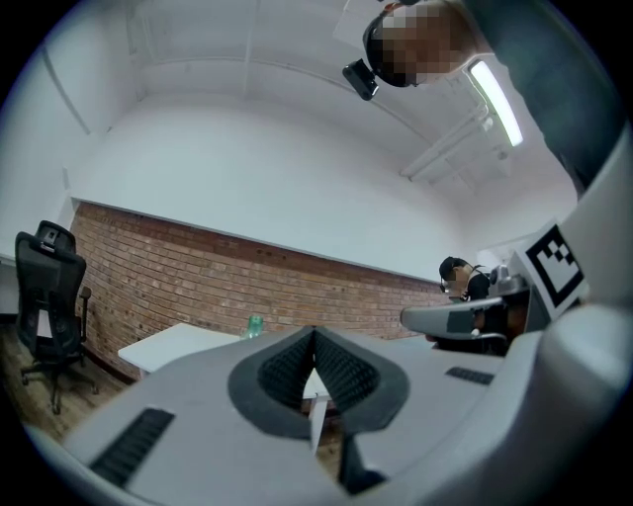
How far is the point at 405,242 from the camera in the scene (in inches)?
56.21

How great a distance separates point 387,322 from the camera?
132.1 cm

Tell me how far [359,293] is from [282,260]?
735 millimetres

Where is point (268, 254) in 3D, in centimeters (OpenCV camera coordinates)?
(-34.7, 0.5, 110.3)

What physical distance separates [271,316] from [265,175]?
108.2cm

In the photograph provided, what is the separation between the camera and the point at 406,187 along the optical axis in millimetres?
1659

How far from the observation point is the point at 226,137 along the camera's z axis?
3.316 feet

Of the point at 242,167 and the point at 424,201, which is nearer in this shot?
the point at 242,167

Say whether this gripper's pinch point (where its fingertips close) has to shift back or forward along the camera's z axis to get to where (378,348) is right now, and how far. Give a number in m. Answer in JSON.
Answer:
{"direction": "back", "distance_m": 0.042}

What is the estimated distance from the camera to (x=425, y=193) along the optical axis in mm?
1832

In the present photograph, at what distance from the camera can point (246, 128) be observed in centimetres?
109.2

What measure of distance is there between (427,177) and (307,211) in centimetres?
225.3

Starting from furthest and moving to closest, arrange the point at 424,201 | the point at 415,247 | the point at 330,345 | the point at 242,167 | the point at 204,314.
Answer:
1. the point at 424,201
2. the point at 415,247
3. the point at 242,167
4. the point at 204,314
5. the point at 330,345

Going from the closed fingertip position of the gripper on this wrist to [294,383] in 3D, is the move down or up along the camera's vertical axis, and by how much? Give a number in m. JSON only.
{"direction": "down", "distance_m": 0.031}

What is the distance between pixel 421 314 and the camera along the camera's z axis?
0.422 feet

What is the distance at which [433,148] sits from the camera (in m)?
1.244

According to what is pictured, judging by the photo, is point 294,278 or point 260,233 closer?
point 260,233

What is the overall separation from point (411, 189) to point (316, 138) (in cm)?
137.7

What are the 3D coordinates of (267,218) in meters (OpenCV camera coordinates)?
(-0.328, -0.246, 1.008)

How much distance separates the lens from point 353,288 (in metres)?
1.276

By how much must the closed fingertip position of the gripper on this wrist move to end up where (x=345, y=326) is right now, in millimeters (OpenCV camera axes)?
(259, 568, 1071)

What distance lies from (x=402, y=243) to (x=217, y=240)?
1.679m

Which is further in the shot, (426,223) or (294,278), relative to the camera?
(426,223)

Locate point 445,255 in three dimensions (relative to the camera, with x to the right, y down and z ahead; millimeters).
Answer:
(1840, 23, 1696)

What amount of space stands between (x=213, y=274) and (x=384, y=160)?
2.215 metres

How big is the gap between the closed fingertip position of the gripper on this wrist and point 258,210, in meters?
1.042

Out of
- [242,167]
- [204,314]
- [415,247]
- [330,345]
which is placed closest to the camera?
[330,345]
